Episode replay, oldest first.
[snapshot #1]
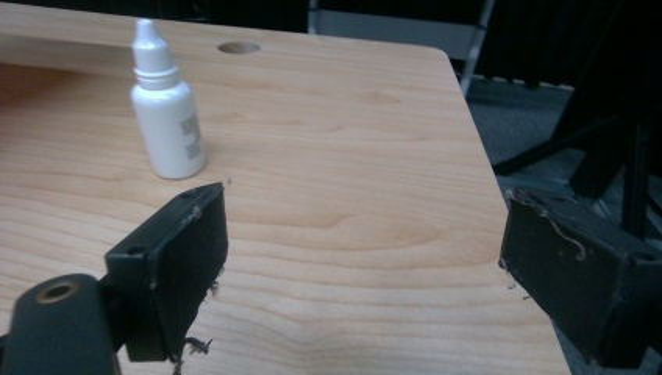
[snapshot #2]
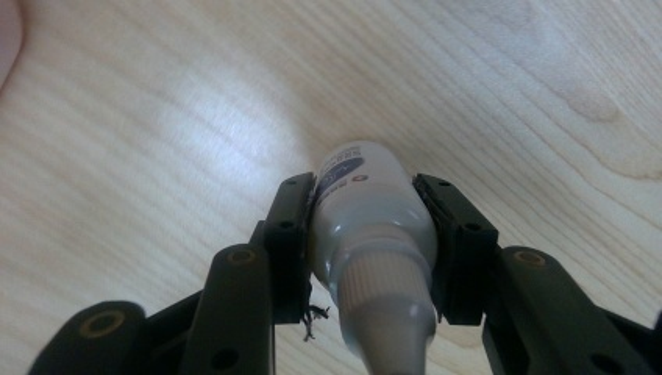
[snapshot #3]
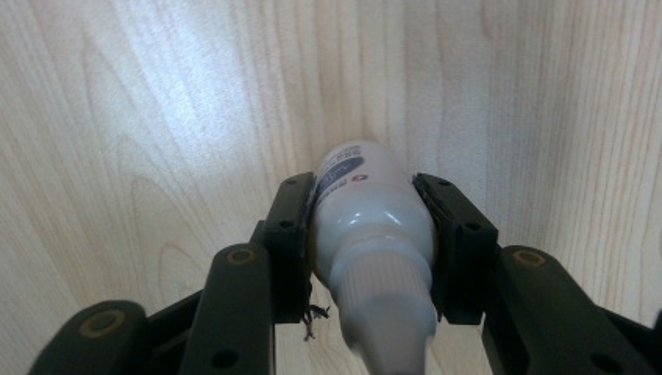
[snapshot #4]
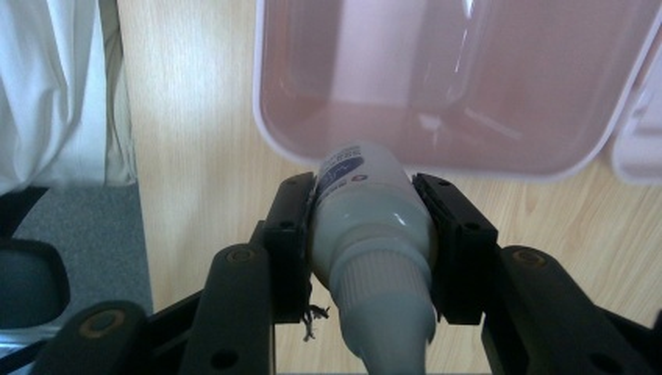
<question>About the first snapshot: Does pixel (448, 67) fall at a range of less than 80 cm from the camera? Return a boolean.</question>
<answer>true</answer>
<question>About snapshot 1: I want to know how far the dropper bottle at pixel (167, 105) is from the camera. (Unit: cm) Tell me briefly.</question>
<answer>That's 17.5 cm.</answer>
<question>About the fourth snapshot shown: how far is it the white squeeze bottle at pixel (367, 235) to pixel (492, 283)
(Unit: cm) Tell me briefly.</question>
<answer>~2.9 cm</answer>
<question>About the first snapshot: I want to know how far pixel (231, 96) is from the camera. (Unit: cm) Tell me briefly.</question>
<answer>About 29.5 cm.</answer>
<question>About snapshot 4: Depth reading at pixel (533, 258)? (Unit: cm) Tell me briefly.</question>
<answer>That's 7.0 cm.</answer>
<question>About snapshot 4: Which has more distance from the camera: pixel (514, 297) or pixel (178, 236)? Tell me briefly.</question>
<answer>The more distant is pixel (178, 236).</answer>
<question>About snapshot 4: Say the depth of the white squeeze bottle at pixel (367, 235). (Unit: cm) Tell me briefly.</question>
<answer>7.2 cm.</answer>
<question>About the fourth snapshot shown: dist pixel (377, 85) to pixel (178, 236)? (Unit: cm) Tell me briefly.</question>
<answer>21.3 cm or so.</answer>
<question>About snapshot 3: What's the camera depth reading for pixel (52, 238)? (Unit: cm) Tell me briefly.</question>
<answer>It's 13.2 cm away.</answer>
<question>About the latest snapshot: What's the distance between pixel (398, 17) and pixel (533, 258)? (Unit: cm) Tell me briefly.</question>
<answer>They're about 21.7 cm apart.</answer>
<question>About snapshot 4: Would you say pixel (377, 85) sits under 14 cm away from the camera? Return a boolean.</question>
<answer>false</answer>
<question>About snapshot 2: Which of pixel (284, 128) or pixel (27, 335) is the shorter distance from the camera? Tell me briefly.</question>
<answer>Should be pixel (284, 128).</answer>
